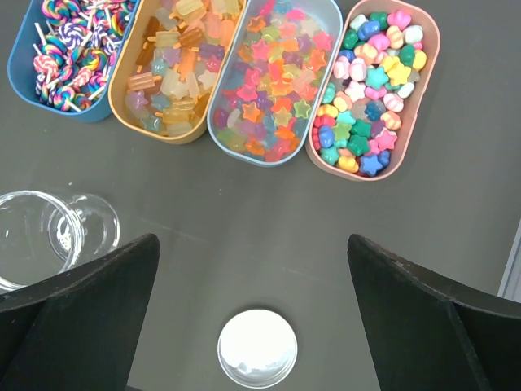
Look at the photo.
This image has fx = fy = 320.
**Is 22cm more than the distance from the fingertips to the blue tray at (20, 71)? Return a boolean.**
False

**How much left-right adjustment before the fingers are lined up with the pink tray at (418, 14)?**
Right: 0.170m.

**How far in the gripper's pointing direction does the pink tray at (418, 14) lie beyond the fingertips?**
0.279m.

